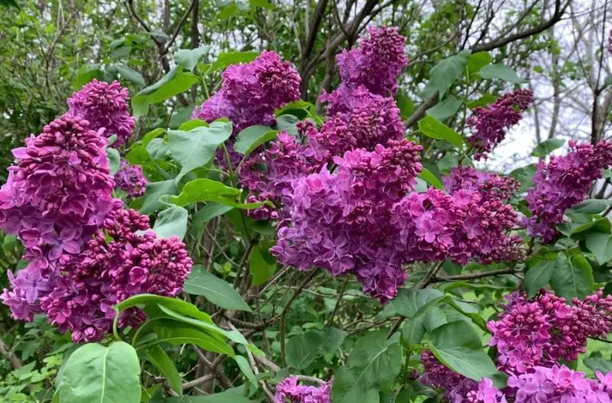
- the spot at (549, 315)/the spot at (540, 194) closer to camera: the spot at (549, 315)
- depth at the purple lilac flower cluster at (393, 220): 24.6 in
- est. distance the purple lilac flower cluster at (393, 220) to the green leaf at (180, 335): 6.9 in
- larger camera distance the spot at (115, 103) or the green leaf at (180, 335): the spot at (115, 103)
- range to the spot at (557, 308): 25.6 in
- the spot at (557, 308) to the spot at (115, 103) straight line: 16.2 in
